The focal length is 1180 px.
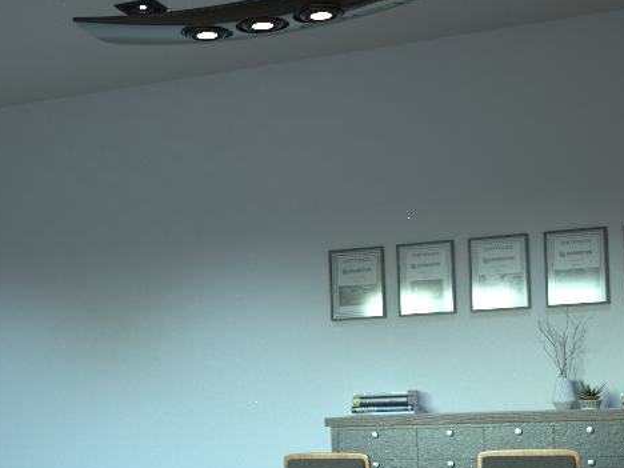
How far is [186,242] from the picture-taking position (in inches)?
338

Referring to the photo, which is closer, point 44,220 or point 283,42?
point 283,42

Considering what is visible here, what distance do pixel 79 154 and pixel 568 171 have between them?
3.58 m

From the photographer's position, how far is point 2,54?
7908mm

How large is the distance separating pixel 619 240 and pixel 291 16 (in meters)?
4.41

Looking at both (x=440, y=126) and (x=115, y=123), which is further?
(x=115, y=123)

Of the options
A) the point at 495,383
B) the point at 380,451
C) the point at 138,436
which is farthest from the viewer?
the point at 138,436

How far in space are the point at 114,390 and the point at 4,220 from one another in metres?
1.63

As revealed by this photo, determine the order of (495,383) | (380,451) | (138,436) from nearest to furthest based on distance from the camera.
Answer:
(380,451) < (495,383) < (138,436)

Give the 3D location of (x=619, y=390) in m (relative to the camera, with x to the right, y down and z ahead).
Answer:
(1.91, 0.98, 7.51)

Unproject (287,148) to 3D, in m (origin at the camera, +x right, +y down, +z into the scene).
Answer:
(-0.18, -0.59, 8.42)

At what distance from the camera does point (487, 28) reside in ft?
26.4

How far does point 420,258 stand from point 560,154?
109cm

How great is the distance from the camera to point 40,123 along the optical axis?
358 inches

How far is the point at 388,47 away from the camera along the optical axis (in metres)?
8.28

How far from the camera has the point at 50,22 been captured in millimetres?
7341

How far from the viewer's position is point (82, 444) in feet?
28.4

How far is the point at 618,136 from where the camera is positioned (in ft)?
25.3

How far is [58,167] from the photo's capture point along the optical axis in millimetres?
9007

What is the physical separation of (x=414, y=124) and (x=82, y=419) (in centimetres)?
323

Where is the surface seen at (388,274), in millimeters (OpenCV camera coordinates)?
(513, 275, 8081)

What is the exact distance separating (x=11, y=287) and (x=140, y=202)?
127cm
